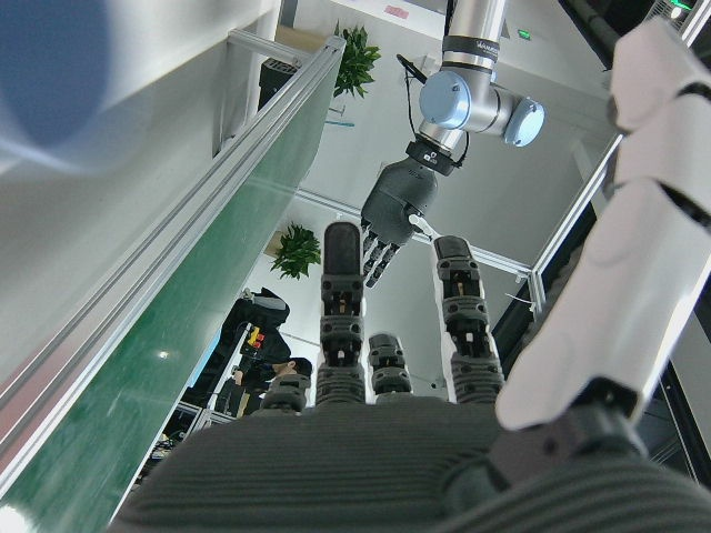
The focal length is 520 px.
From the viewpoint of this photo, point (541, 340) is 7.7 cm away.
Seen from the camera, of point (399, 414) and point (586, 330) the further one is point (399, 414).
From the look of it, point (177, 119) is 85.8 cm from the camera.
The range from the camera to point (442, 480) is 7.6 cm.
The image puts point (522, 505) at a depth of 6.2 cm.
